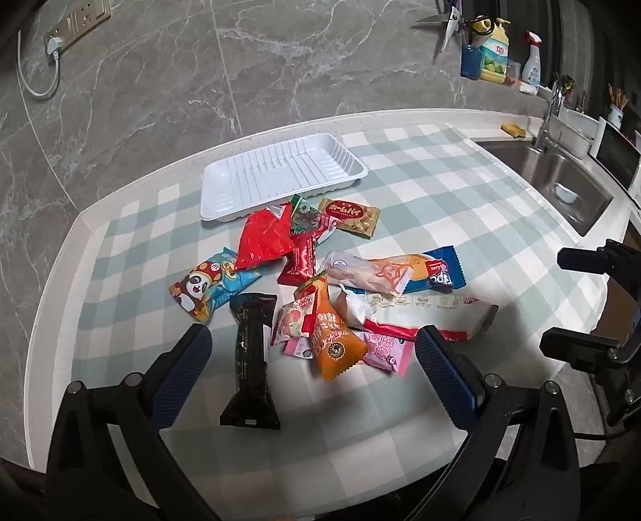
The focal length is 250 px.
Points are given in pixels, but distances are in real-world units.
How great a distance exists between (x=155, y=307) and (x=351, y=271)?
0.953 ft

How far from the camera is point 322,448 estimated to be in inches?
7.31

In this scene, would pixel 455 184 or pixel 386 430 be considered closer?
pixel 386 430

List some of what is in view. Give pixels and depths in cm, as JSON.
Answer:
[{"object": "pink packet", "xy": [385, 349], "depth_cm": 23.1}, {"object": "bench", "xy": [441, 192], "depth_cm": 41.1}]

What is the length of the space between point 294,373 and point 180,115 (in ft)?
1.806

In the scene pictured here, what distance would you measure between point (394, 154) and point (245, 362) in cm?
51.0

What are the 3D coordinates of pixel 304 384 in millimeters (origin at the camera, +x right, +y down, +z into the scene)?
(-11, 136, 232)

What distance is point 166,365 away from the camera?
7.2cm

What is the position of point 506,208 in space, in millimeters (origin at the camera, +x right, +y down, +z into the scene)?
(380, -93, 372)

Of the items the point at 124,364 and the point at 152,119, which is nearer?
the point at 124,364

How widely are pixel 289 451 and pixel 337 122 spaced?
0.631 metres

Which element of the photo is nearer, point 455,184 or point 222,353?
point 222,353

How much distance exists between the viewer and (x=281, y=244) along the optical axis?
1.004ft

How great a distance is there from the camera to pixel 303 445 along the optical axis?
0.189m

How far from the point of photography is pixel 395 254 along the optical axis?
0.329 metres

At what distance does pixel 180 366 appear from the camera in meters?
0.076

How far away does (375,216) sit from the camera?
0.372m

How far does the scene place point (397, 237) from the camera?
349mm
